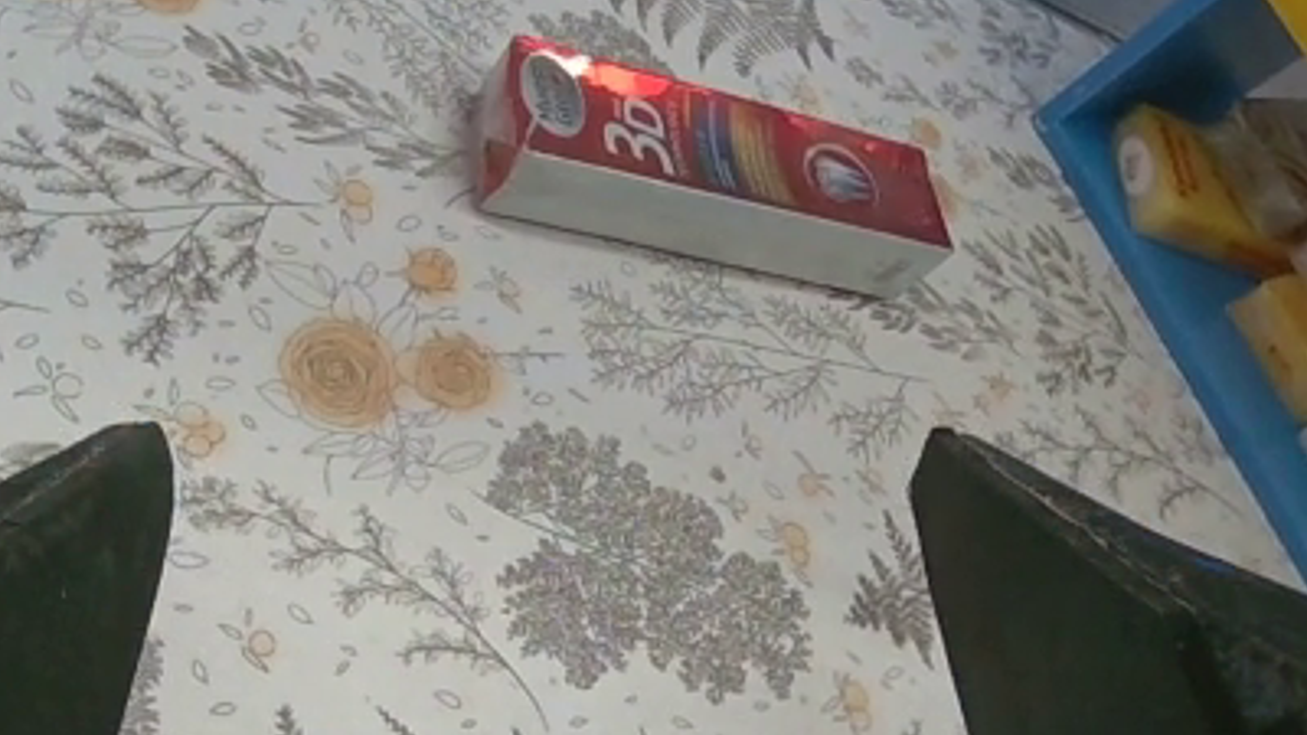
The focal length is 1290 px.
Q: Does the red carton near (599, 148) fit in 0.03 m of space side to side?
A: no
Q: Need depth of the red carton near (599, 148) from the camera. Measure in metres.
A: 0.469 m
